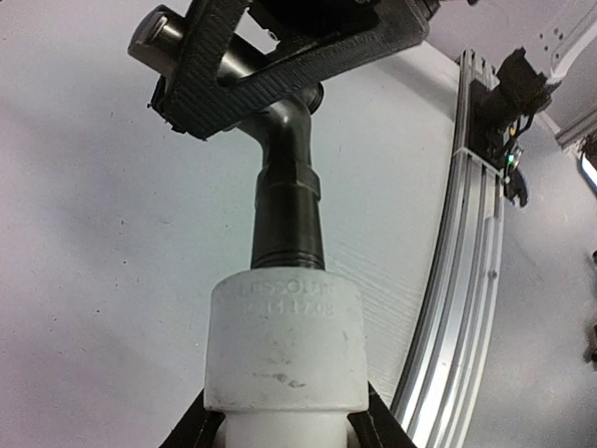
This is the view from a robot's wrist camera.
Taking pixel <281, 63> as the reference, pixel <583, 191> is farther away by 49.1 centimetres.
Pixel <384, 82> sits 45.7 centimetres from the camera.
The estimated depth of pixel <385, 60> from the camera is 48.3 centimetres.
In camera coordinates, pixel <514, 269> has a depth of 39.9 centimetres.
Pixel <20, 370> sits 19.0 centimetres from the camera.
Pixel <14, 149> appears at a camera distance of 24.8 centimetres.
